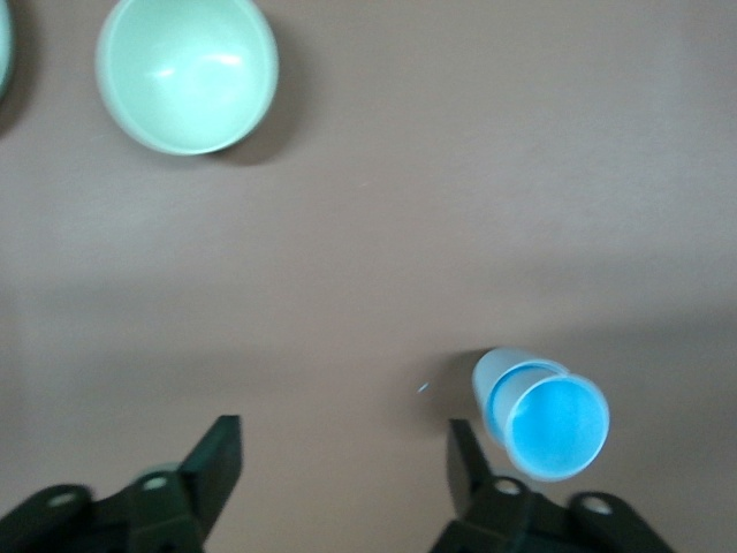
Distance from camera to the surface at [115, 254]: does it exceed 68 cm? no
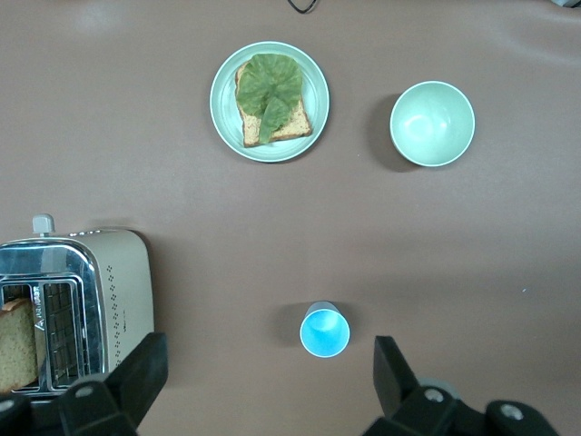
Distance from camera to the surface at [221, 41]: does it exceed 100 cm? no
